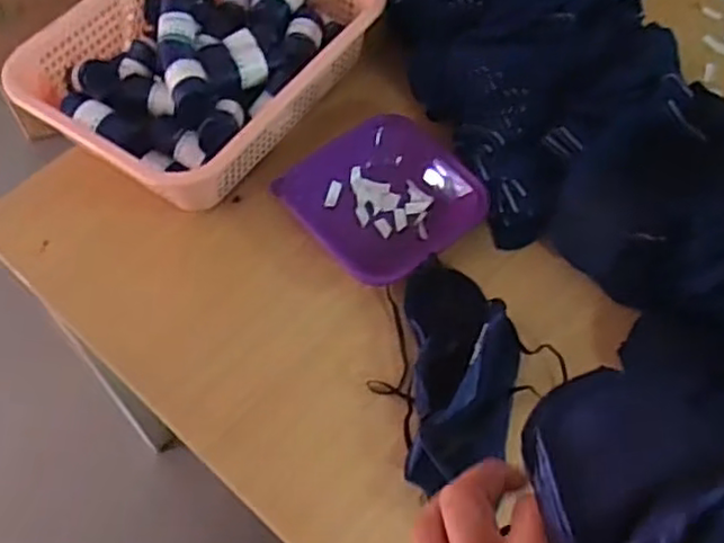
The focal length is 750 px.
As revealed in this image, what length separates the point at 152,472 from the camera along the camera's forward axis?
148.2 cm

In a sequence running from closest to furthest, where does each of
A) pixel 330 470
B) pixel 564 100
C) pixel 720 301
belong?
pixel 720 301
pixel 330 470
pixel 564 100

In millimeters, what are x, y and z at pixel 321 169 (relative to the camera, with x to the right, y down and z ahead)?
(-45, -113, 828)

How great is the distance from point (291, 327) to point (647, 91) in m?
0.421

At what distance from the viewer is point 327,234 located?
0.802m

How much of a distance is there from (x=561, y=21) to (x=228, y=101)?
34.9 cm

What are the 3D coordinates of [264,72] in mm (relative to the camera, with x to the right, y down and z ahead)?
(-107, -217, 816)

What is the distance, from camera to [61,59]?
0.852 m

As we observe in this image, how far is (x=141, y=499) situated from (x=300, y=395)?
3.111 feet

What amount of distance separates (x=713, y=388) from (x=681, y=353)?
0.038m

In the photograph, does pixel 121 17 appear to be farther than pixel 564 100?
Yes

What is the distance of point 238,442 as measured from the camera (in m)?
0.690

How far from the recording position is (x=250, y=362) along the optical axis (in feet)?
2.404

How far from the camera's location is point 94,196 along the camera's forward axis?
0.833 m

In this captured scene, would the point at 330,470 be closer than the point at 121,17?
Yes

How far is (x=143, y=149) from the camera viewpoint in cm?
80.2

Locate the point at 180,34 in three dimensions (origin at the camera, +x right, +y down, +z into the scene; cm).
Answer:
(-21.0, -27.5, 86.4)

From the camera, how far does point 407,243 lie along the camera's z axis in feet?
2.607

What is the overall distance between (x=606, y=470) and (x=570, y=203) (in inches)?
18.98

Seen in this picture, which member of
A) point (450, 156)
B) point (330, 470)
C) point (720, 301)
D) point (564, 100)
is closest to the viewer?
point (720, 301)

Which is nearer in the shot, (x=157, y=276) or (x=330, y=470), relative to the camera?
(x=330, y=470)

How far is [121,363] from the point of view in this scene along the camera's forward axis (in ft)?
2.393

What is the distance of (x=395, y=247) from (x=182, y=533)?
962mm
